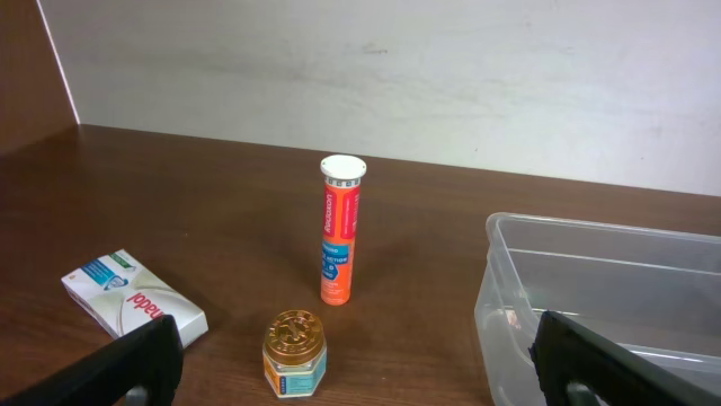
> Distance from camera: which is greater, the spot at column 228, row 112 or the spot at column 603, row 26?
The spot at column 228, row 112.
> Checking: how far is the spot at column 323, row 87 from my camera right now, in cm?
58.7 cm.
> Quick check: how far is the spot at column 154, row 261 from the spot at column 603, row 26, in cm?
64.2 cm.
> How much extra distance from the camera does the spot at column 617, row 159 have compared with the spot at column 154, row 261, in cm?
23.1 cm.
